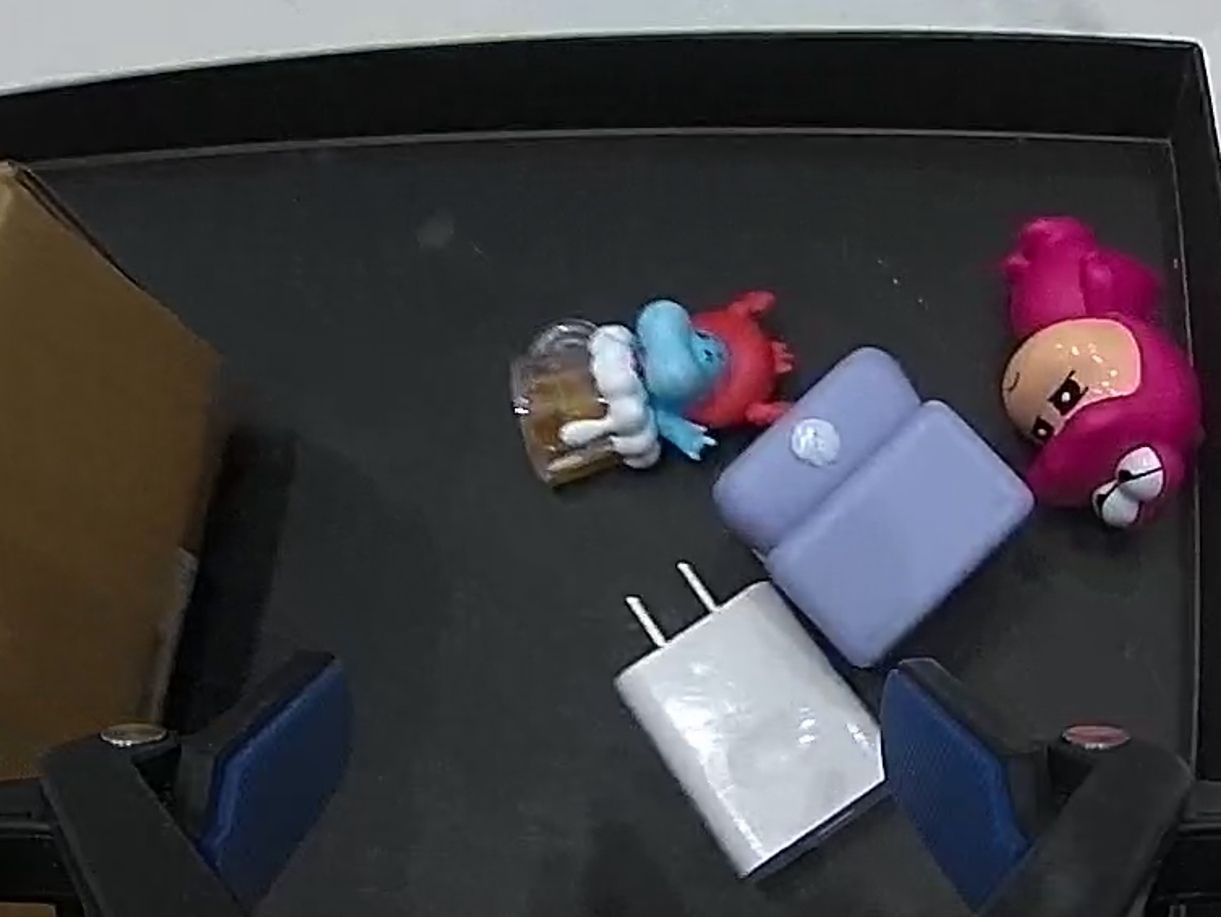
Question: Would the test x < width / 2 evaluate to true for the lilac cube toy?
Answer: No.

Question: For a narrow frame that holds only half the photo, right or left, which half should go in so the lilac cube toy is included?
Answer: Right.

